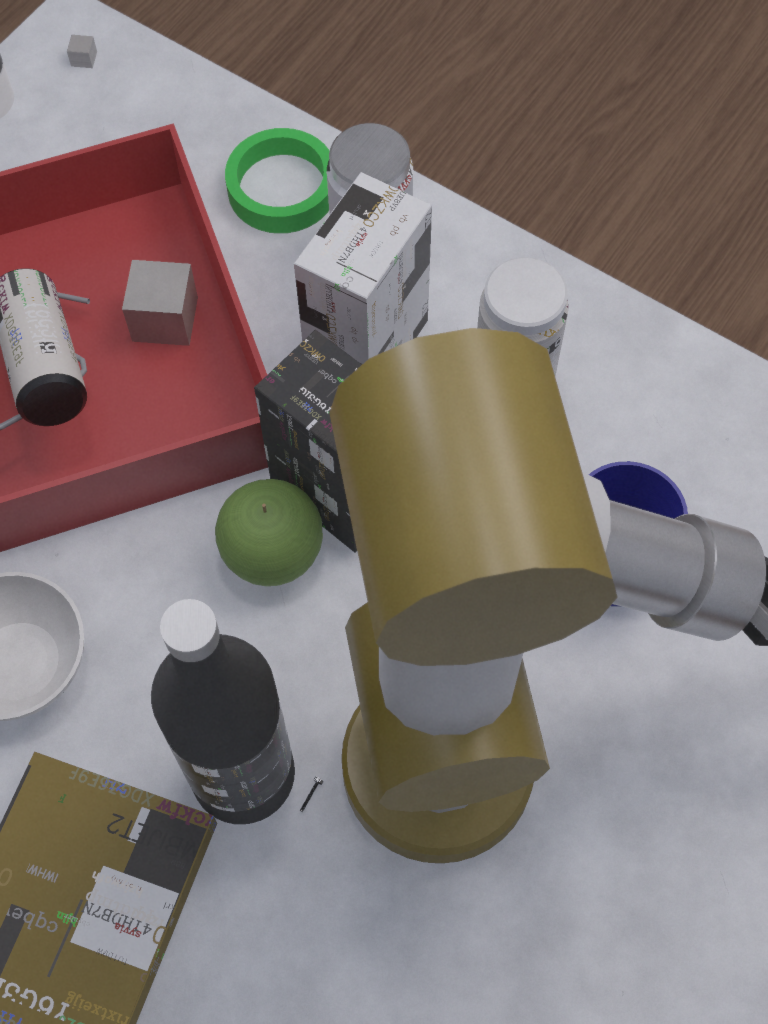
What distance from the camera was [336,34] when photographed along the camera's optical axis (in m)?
2.286

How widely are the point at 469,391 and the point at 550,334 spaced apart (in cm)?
46.4

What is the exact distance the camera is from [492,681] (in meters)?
0.742

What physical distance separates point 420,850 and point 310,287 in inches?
16.29

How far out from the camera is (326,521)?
1.095 meters

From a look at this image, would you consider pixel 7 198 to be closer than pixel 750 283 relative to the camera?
Yes

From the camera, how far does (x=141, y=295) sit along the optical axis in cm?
114.7

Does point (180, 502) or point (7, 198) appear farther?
point (7, 198)

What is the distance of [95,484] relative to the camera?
3.495ft

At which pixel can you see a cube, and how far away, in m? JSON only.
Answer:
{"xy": [82, 51], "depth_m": 1.299}

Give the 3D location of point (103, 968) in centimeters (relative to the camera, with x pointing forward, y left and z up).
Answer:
(94.8, 18.8, -30.6)

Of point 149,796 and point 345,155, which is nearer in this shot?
point 149,796

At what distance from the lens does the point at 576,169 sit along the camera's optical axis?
7.105 feet

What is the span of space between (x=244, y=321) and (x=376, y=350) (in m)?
0.106

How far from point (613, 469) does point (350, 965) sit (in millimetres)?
402

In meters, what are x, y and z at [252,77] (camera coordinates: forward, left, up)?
(2.249, 0.209, 0.691)

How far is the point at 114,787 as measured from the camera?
3.283 feet

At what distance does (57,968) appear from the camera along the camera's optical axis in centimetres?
94.8
